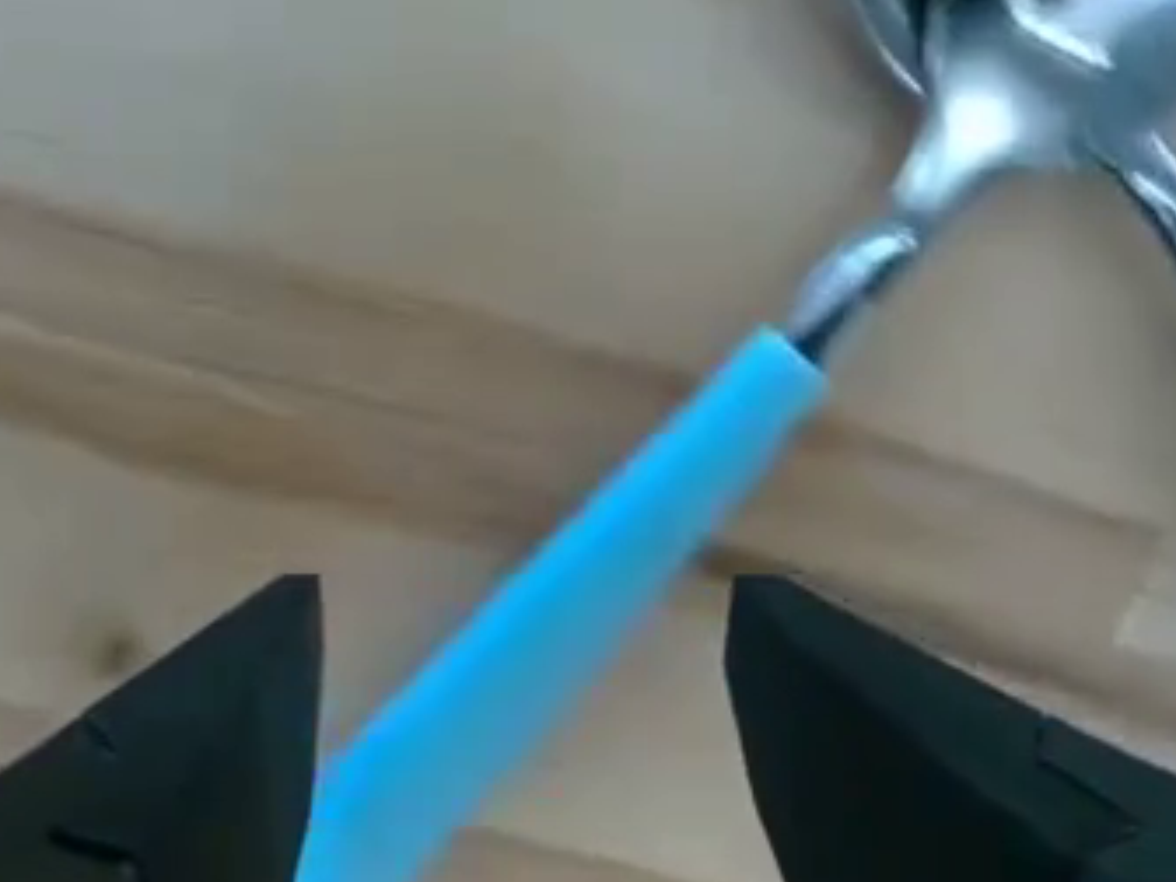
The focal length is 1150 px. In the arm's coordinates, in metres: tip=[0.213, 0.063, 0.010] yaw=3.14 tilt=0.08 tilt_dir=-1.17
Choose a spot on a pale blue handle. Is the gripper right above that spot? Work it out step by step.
Pale blue handle: at (502, 680)
Where the gripper would land: (547, 577)
Offset right in the picture: about -0.004 m
Offset up in the picture: about -0.012 m
Picture right, in the arm's axes = (cos(yaw), sin(yaw)) = (cos(3.14), sin(3.14)) = (-1.000, 0.002)
Picture up, in the arm's axes = (-sin(yaw), cos(yaw)) = (-0.002, -1.000)
Move = offset right * picture right + offset up * picture up = -0.004 * (-1.000, 0.002) + (-0.012) * (-0.002, -1.000) = (0.004, 0.012) m
Goal = tip + move = (0.213, 0.063) + (0.004, 0.012) = (0.217, 0.075) m
Distance to move = sqrt(0.004^2 + 0.012^2) = 0.013 m
Lined up (within 0.02 m)? 0.013 < 0.02, so yes
